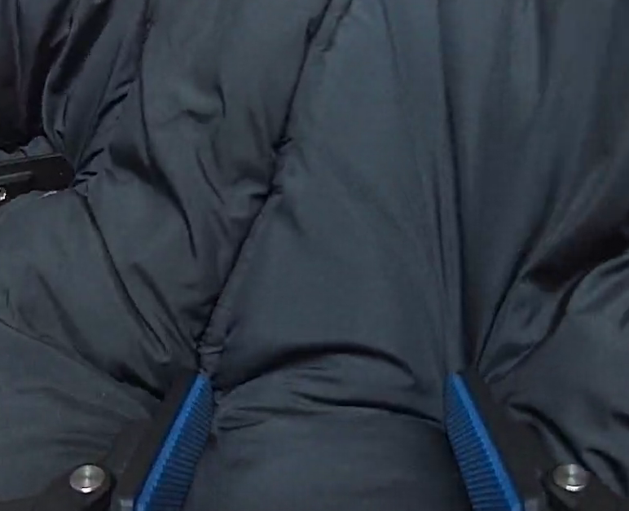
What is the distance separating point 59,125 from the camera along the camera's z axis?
0.171m

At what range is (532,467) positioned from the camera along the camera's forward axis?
0.072 m

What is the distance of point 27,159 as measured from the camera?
0.527ft

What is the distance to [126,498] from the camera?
67 mm

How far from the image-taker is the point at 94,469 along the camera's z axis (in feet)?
0.235

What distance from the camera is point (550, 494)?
6.5 cm

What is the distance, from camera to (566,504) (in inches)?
2.44

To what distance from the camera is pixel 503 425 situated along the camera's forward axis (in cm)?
8.4

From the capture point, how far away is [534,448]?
7.7 centimetres
